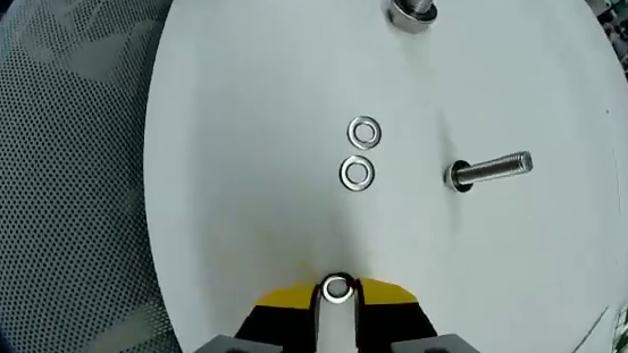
Operator: Can the hand, opened 4.5 cm, get around the washer at (363,120)? True or false?
Robot: true
Operator: What's the camera depth reading for the washer at (363,120)?
Robot: around 13.7 cm
Operator: Work out how far the thinner bolt at (462,175) is from the washer at (363,120).
Robot: around 6.6 cm
Operator: The thinner bolt at (462,175) is how far from the camera?
Robot: around 12.0 cm
